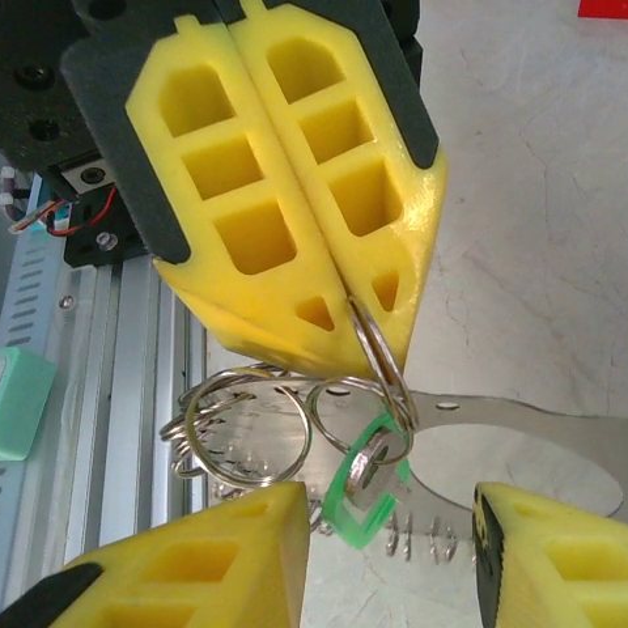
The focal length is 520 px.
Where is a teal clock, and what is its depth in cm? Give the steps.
Position in the image: (12, 380)
Edge pixels: (12, 348), (12, 459)
Size in pixels = 459 - 348 = 111 px
Actual size ≈ 6.3 cm
Depth = focal length × actual size / size in pixels = 520 × 6.3 / 111 = 29.5 cm
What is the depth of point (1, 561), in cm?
27.3
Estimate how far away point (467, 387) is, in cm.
27.5
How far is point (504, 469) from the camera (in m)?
0.25
